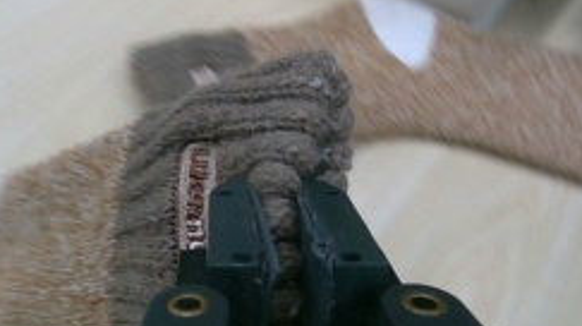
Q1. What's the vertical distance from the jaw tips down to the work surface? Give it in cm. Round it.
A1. 12

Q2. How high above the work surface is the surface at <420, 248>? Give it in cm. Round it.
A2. 0

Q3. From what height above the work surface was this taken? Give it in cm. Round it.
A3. 22

